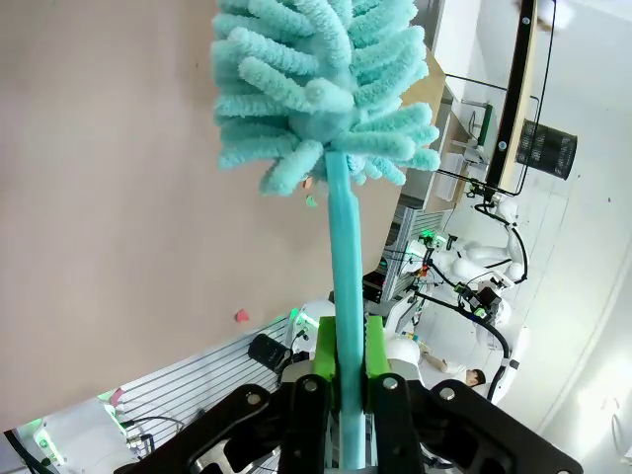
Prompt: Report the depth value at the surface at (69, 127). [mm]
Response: About 272 mm

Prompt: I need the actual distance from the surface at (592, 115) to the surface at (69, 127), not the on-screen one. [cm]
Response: About 387.5 cm

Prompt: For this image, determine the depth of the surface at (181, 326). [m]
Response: About 0.502 m

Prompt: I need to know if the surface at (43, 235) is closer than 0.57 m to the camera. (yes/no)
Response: Yes

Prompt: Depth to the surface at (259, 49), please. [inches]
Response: About 3.9 in

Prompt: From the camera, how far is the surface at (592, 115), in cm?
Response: About 257.0 cm

